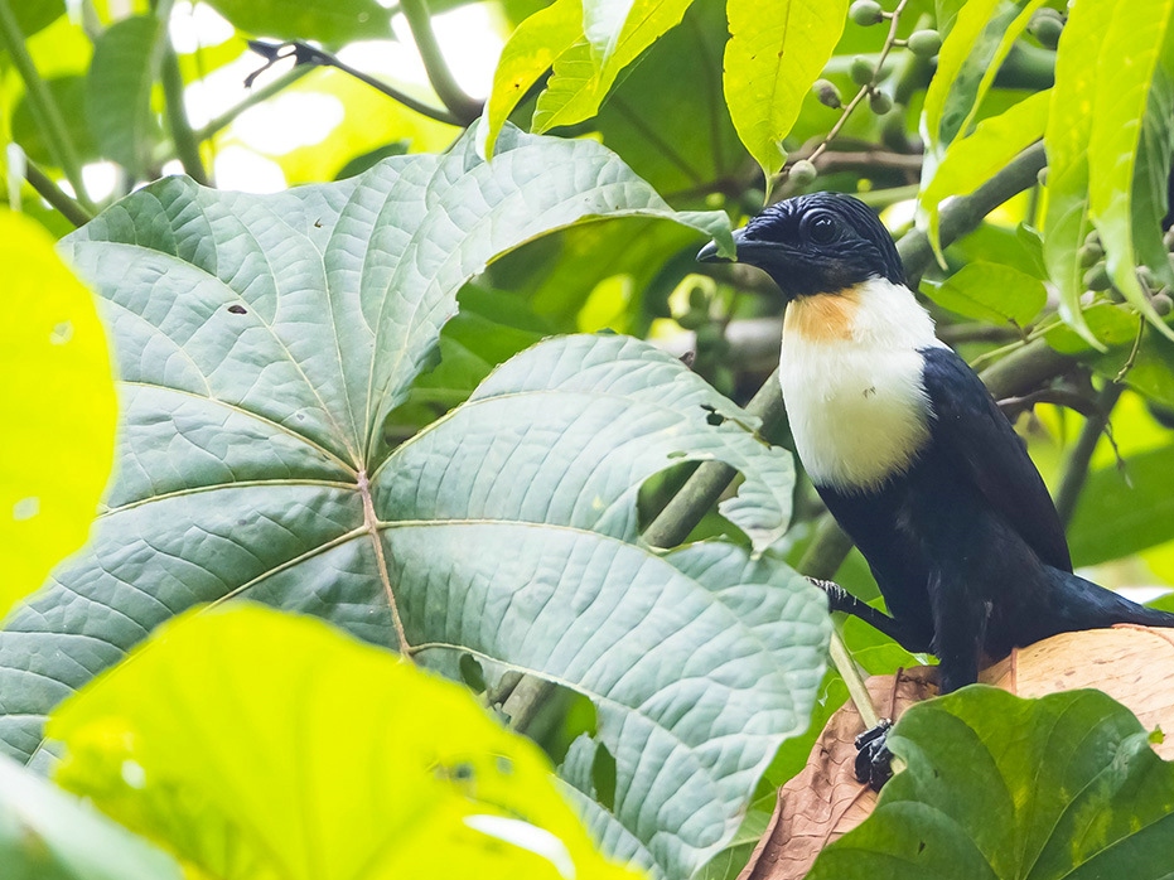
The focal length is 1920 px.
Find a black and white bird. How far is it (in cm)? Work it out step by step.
Location: (917, 451)
Endpoints: (777, 206), (1027, 642)
Apparent span = √((1027 − 777)² + (642 − 206)²) = 503 px
True span ≈ 18.1 cm
Distance = focal length × true span / apparent span = 1920 × 18.1 / 503 = 69.1 cm
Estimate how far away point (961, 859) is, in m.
0.529
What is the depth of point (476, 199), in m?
0.616
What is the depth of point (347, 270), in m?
0.626
